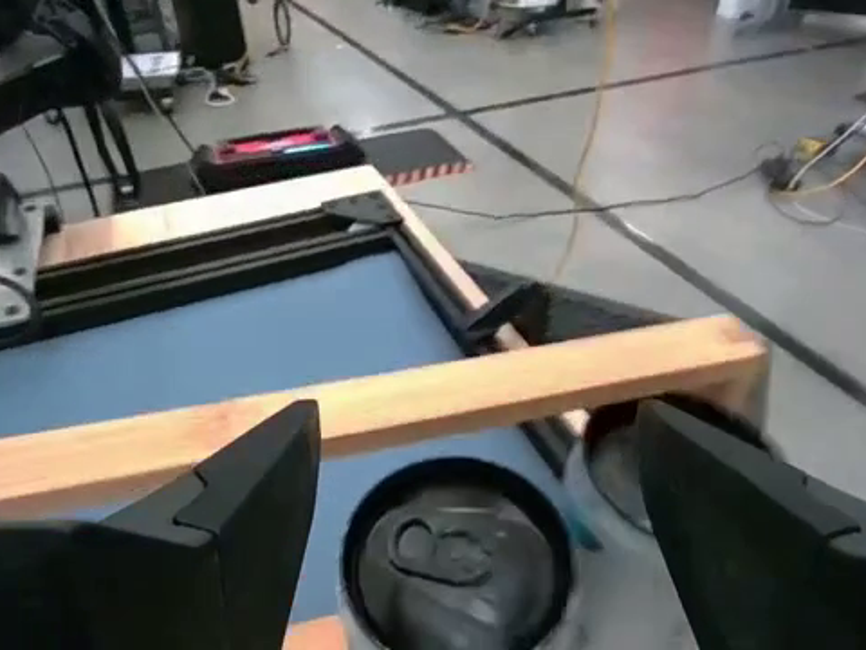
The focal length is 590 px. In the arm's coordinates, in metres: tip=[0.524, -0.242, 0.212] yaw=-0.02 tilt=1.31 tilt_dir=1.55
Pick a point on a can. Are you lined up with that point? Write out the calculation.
Can: at (460, 571)
Spot straight below the gripper: (475, 556)
Gap right in the picture ~ -0.003 m
Gap up in the picture ~ -0.004 m
Picture right, in the arm's axes = (cos(yaw), sin(yaw)) = (cos(-0.02), sin(-0.02)) = (1.000, -0.020)
Picture up, in the arm's axes = (-sin(yaw), cos(yaw)) = (0.020, 1.000)
Move = gap right * picture right + gap up * picture up = -0.003 * (1.000, -0.020) + (-0.004) * (0.020, 1.000) = (-0.003, -0.004) m
Target = tip + move = (0.524, -0.242) + (-0.003, -0.004) = (0.521, -0.246) m
Length of the move = sqrt((-0.003)**2 + (-0.004)**2) = 0.005 m
Lined up (within 0.02 m)? 0.005 < 0.02, so yes
